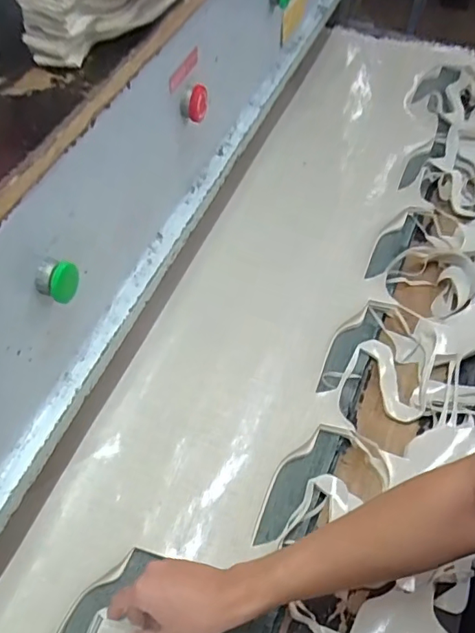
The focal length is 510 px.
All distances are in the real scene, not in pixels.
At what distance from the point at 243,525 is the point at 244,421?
14.2 centimetres

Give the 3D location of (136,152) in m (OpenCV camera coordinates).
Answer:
(-0.137, -0.207, 0.774)

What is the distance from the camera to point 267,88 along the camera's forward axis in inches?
38.94

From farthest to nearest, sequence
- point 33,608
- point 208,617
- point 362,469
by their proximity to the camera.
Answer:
point 362,469, point 33,608, point 208,617

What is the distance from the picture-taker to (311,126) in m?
1.119

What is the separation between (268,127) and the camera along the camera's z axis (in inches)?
40.94

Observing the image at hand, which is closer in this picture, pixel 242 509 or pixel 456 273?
pixel 242 509

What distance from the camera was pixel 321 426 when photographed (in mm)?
634

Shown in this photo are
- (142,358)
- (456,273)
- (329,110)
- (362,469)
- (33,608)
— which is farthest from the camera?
(329,110)

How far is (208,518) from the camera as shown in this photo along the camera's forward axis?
55.8 centimetres

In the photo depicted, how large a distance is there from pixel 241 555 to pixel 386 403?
0.956 feet

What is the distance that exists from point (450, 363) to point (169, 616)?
0.497m

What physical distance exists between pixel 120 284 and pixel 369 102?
71.3 centimetres

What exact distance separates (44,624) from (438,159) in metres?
0.957

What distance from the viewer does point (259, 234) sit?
0.847 m

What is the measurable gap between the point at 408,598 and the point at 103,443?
15.63 inches

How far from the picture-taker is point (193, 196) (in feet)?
2.606

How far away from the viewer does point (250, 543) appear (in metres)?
0.530

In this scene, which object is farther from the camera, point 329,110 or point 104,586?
point 329,110

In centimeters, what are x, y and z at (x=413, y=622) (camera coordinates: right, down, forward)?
(18.2, 31.1, 46.3)

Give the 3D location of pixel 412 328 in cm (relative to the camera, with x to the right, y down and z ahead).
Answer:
(25.8, 2.7, 77.6)

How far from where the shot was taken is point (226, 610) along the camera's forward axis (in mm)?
409

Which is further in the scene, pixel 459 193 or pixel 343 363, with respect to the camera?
pixel 459 193
